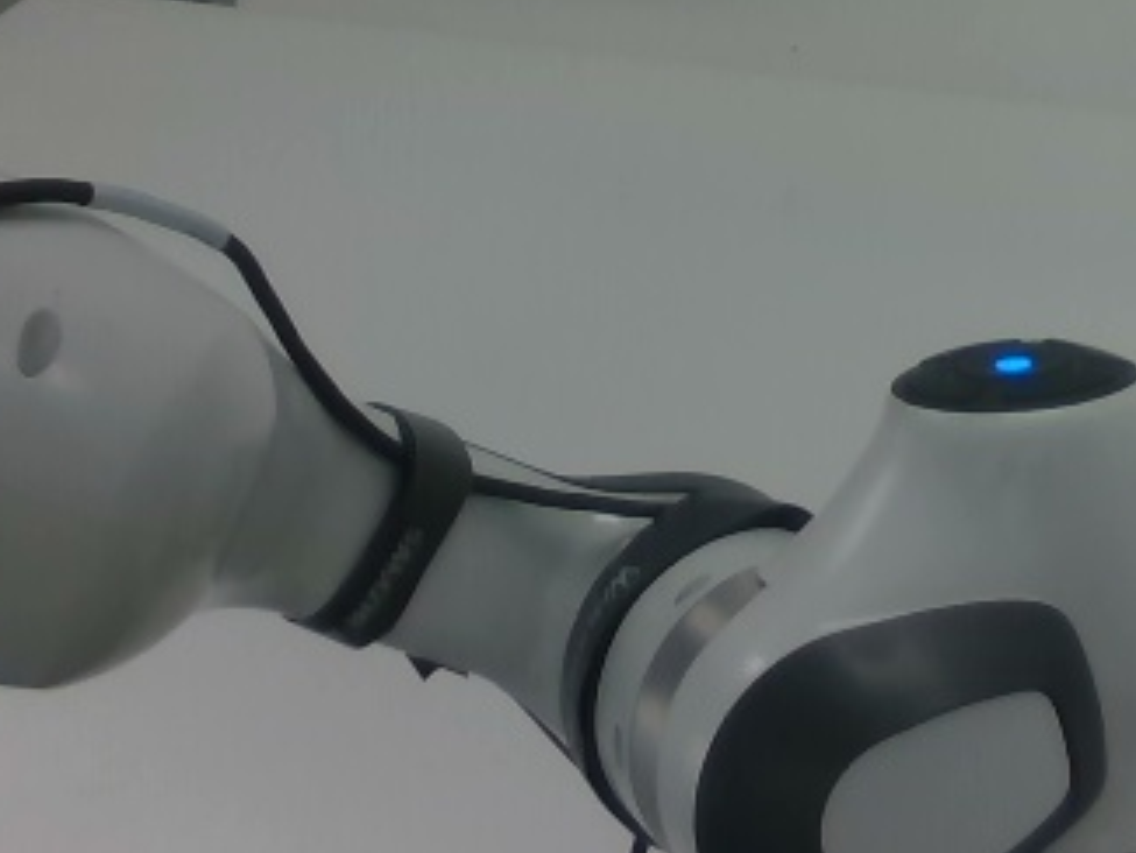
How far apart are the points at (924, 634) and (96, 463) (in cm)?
21.4
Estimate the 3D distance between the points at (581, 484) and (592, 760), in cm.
8.4
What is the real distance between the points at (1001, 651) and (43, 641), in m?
0.233
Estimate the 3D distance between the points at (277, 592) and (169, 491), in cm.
13.1
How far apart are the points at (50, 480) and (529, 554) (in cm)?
20.5
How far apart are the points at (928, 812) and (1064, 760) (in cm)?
4.0
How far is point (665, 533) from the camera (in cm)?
61.8
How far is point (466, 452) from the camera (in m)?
0.608
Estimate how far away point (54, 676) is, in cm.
45.9
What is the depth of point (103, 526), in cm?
43.9
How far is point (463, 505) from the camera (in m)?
0.600
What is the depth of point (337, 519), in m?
0.577
